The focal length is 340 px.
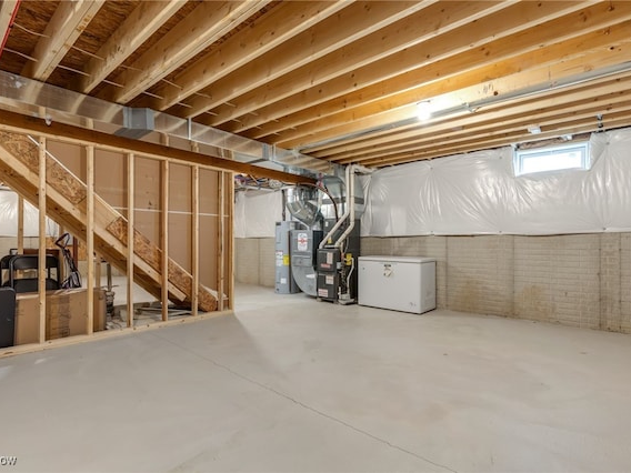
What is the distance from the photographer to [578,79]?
274 centimetres

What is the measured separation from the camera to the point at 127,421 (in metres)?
1.97

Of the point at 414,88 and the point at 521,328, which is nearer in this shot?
the point at 414,88

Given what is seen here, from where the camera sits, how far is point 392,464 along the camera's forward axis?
5.32 ft

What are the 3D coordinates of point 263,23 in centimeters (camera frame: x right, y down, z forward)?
(-36, -150, 241)

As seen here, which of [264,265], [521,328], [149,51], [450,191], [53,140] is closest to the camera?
[149,51]

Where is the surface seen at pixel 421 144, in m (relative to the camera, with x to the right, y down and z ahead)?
(1.45, -1.25, 4.72)

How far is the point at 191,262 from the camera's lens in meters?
4.53

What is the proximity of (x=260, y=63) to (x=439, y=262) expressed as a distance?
3925mm

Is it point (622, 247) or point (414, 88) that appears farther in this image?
point (622, 247)

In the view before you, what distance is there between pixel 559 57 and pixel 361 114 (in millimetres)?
1774

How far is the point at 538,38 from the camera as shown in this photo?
2387mm

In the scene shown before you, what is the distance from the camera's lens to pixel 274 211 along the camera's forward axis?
7895 mm

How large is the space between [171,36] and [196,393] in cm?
258

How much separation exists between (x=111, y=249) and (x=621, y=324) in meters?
6.04

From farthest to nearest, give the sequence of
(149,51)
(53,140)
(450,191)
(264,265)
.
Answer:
(264,265), (450,191), (53,140), (149,51)

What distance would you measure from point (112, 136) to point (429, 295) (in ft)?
15.9

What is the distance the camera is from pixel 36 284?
4293 mm

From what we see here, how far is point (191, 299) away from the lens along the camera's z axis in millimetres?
4551

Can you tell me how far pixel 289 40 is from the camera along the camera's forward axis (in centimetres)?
266

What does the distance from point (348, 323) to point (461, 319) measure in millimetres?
1571

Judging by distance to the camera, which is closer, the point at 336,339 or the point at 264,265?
the point at 336,339

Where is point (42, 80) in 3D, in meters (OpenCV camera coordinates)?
(-2.35, -1.34, 2.91)
